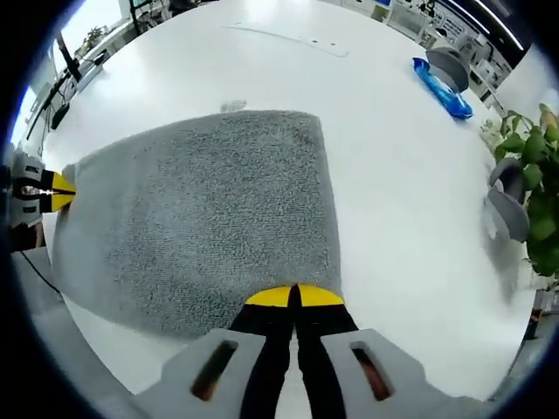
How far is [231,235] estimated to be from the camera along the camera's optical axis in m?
0.113

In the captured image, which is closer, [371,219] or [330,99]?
[371,219]

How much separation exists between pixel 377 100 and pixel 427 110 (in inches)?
4.55

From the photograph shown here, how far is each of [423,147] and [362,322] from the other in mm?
207

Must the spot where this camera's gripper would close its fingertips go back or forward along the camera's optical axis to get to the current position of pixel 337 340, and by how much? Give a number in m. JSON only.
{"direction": "back", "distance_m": 0.073}

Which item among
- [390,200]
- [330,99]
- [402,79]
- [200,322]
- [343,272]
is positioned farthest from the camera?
[402,79]

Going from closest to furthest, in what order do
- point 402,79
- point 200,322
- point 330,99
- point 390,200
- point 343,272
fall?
point 200,322 → point 343,272 → point 390,200 → point 330,99 → point 402,79

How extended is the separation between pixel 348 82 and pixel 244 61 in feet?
0.472

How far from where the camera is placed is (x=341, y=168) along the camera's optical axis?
15.3cm

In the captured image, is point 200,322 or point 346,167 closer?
point 200,322

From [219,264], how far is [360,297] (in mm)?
106

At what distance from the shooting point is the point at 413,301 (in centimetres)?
12.4

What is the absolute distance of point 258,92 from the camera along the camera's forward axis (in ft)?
0.562

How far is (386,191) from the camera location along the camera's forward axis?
0.152m

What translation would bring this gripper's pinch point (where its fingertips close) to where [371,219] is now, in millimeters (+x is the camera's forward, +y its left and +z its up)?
(14, -57, 43)

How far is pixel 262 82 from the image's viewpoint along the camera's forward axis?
177mm

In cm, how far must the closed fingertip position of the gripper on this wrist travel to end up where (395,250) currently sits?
8.1

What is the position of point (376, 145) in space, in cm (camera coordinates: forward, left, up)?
(16.6, -8.8, 6.0)

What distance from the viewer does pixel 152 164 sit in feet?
0.391

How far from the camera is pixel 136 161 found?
118 millimetres

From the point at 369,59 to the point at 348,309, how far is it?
0.370 meters

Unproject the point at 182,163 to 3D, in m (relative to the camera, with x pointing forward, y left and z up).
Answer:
(0.122, 0.082, 0.031)

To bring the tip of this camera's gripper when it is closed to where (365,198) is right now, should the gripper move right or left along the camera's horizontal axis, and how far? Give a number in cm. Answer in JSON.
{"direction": "right", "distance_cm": 5.3}

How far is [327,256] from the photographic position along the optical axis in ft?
0.379

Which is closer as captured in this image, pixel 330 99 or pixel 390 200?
pixel 390 200

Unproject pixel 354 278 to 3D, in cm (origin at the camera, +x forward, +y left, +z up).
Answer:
(12.7, -4.9, -5.6)

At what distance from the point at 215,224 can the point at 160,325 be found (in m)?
0.094
